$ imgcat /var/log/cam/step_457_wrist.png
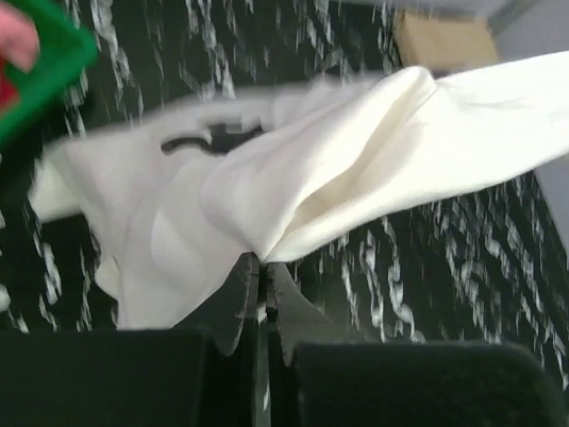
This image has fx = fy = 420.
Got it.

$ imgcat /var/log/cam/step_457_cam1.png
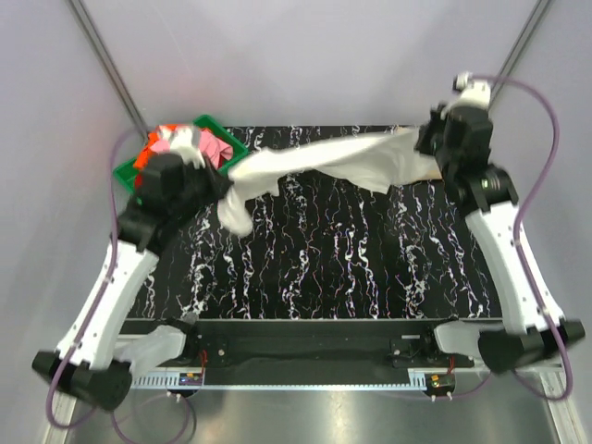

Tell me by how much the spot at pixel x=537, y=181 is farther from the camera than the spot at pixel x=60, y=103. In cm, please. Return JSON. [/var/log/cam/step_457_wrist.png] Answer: {"value_cm": 32.2}
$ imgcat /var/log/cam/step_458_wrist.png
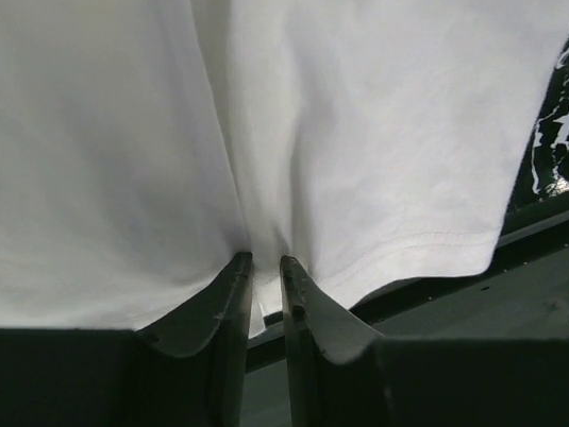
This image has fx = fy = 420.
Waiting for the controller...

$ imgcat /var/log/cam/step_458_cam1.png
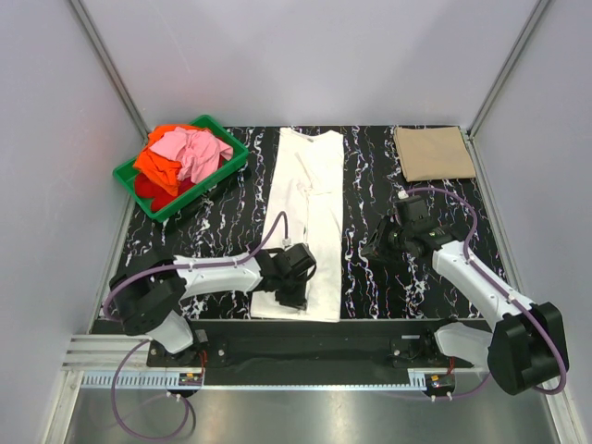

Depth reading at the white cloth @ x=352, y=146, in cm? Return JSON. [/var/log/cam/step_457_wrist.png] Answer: {"value_cm": 15.5}
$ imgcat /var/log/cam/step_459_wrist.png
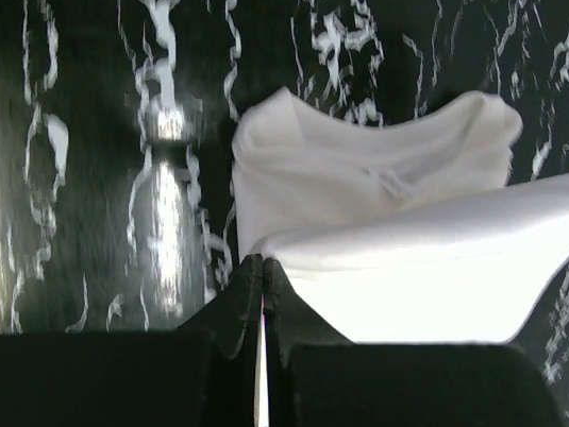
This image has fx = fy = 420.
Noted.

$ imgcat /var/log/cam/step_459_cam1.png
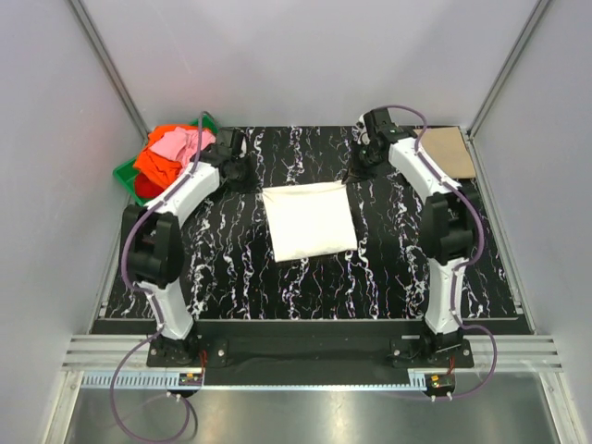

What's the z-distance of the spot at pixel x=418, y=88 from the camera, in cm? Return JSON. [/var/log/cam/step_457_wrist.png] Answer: {"value_cm": 16.9}
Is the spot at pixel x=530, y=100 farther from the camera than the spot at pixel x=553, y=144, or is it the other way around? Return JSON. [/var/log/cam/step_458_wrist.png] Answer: {"value": "spot at pixel x=553, y=144"}
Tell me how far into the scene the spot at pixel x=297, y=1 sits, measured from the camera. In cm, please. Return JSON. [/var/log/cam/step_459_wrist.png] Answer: {"value_cm": 22.9}
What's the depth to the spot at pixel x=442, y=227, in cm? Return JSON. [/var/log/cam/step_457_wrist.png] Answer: {"value_cm": 64.8}
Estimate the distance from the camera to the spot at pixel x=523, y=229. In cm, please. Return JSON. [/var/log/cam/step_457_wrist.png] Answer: {"value_cm": 72.4}
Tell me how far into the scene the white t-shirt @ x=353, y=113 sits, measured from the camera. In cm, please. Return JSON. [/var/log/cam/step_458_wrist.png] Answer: {"value_cm": 12.5}
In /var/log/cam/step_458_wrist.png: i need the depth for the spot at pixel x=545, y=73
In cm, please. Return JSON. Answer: {"value_cm": 13.4}
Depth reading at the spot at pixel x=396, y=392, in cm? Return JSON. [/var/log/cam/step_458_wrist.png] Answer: {"value_cm": 3.1}
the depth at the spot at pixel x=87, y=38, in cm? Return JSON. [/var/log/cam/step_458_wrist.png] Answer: {"value_cm": 9.1}
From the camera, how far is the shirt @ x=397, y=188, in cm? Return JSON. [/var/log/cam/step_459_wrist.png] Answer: {"value_cm": 28.1}
